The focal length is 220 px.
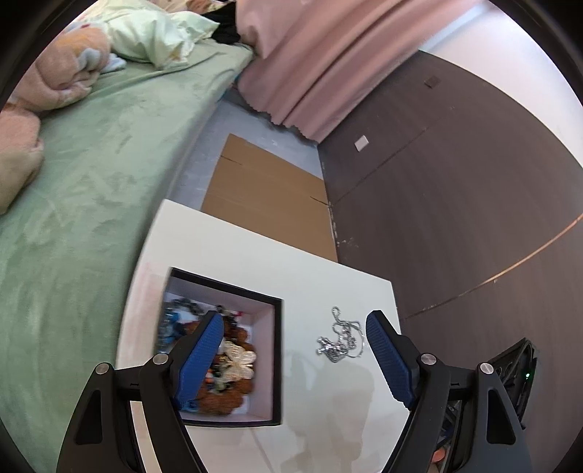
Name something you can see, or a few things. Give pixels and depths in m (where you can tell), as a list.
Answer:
- brown bead bracelet (233, 395)
- dark wood wall (456, 204): 0.642 m
- green bed (80, 204)
- silver chain necklace (341, 340)
- white table (233, 255): 0.259 m
- black jewelry box (278, 349): 0.180 m

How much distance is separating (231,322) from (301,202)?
40.47 inches

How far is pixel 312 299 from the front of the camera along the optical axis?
0.301 metres

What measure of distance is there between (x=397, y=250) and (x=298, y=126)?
3.749 feet

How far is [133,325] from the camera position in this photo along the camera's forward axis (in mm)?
156

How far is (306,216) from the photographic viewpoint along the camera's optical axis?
44.22 inches

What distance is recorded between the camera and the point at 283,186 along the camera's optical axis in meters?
1.135

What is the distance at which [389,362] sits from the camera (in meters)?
0.079

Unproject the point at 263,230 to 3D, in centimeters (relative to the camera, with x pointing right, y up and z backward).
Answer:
(-12.4, 9.0, -91.3)

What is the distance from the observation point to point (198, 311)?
0.643 ft

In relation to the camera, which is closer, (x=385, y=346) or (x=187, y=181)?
(x=385, y=346)

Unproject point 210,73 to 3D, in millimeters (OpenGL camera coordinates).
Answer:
(-238, 513, -454)

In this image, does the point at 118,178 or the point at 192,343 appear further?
the point at 118,178

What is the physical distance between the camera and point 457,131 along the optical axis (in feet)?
2.154

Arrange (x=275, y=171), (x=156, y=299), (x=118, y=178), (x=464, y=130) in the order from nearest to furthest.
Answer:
(x=156, y=299) → (x=118, y=178) → (x=464, y=130) → (x=275, y=171)

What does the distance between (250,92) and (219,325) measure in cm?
156.2

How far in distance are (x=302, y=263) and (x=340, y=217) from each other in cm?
91.6

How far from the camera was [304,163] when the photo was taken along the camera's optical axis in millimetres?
1397
